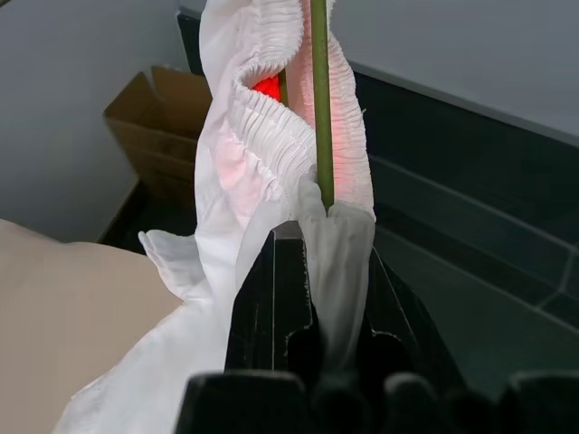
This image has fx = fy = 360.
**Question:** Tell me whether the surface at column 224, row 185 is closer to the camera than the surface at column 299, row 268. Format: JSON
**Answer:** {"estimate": false}

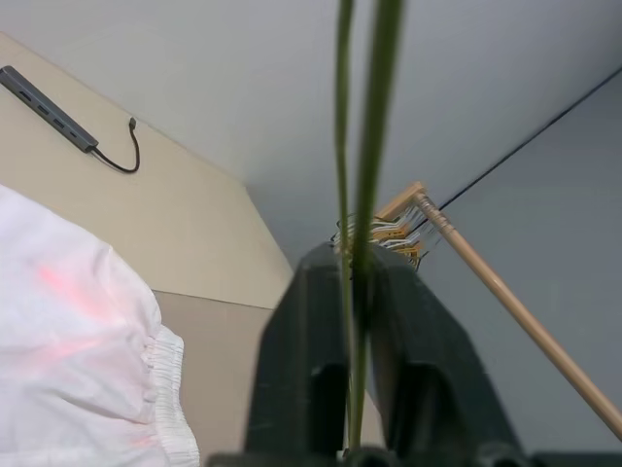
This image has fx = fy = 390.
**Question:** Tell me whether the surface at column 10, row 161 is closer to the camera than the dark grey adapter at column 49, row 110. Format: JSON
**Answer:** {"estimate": true}

